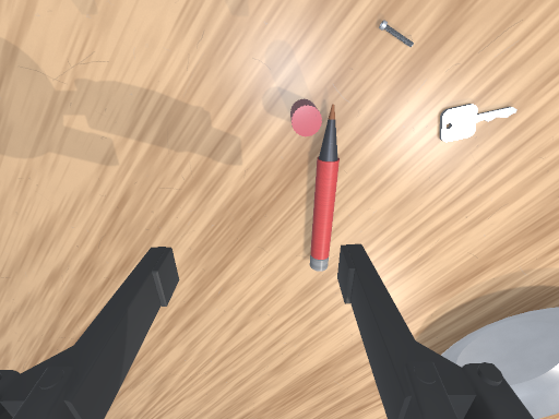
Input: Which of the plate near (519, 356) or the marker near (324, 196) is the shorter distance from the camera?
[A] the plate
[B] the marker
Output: B
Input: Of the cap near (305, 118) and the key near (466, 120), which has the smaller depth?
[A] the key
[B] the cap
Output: B
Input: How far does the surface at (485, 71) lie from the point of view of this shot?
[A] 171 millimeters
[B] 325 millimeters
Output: A
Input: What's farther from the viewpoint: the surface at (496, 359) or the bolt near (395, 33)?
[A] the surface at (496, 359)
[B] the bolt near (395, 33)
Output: A
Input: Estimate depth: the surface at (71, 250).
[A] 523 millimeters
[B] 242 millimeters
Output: B
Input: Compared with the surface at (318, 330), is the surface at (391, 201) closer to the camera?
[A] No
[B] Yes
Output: B
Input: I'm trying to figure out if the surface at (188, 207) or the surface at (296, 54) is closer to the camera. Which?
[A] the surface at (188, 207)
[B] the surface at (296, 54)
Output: B
